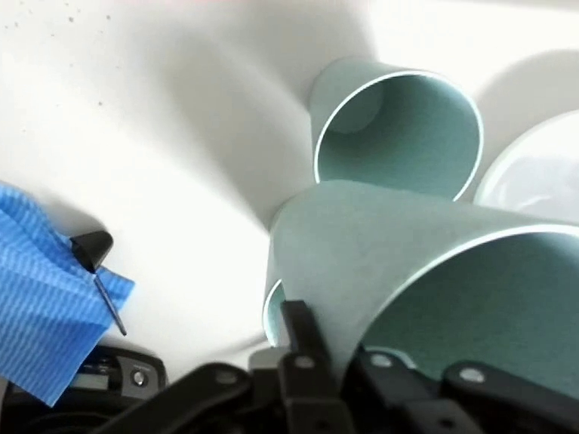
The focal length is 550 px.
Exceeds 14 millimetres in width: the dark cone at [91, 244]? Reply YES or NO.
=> YES
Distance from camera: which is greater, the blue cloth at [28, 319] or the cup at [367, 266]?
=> the blue cloth
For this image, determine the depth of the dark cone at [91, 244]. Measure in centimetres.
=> roughly 44.0 centimetres
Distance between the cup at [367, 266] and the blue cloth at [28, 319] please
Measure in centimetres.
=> roughly 39.4 centimetres
